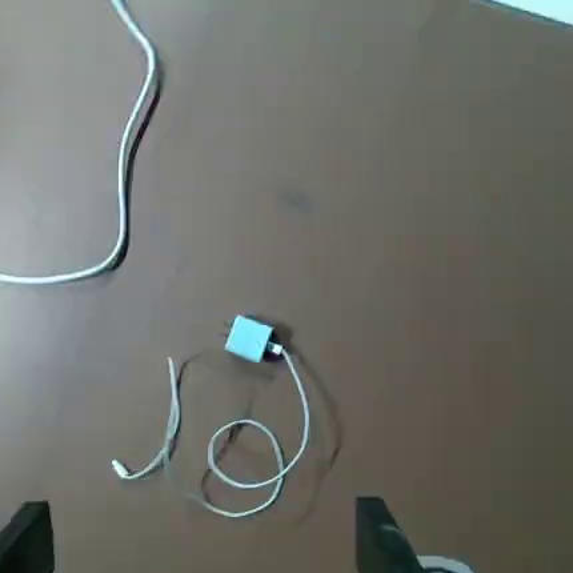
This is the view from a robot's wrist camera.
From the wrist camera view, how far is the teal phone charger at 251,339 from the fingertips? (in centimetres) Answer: 41.5 cm
